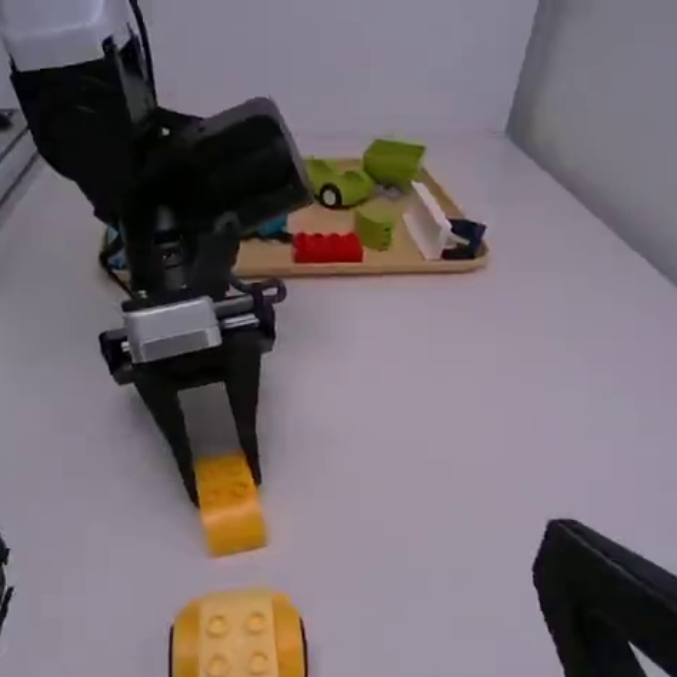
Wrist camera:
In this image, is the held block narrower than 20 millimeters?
no
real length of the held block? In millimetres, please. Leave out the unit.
55
